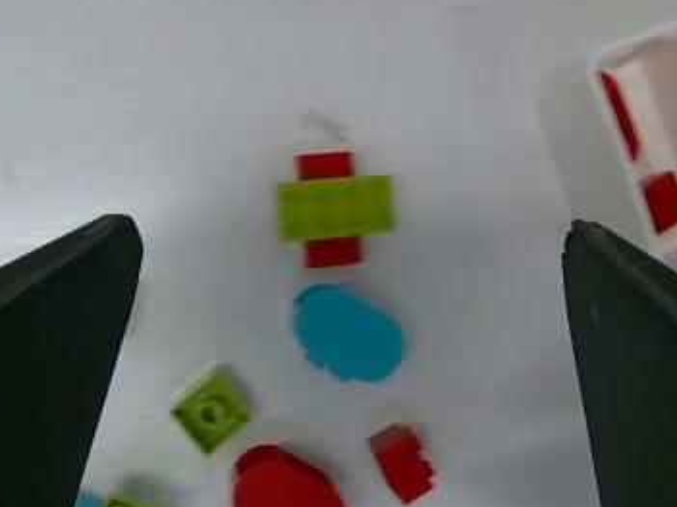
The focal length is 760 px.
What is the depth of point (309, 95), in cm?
44.8
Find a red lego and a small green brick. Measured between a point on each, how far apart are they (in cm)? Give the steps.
Red lego: at (398, 452), depth ≈ 40.7 cm
Small green brick: at (346, 207), depth ≈ 40.6 cm
Gap in the image plane ≈ 13.5 cm
Depth gap = 40.7 - 40.6 = 0.1 cm
Total distance = √(gap in the image plane² + depth gap²) = √(13.5² + 0.1²) = 13.5 cm
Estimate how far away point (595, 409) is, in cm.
12.4
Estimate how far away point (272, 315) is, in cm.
42.8
